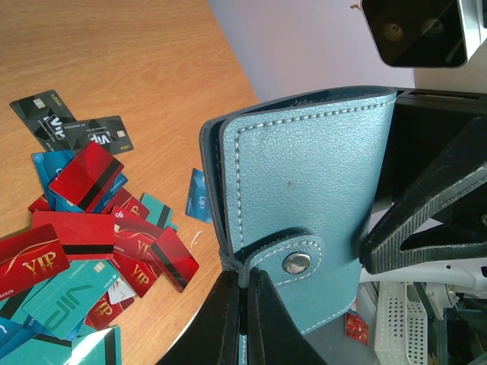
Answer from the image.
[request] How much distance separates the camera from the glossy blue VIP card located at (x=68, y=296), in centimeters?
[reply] 32.0 centimeters
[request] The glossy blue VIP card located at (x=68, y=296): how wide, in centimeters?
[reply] 5.2 centimeters
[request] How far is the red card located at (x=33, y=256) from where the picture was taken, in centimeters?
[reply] 30.5 centimeters
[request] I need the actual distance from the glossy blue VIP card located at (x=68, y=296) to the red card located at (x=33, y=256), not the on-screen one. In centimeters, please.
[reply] 5.7 centimeters
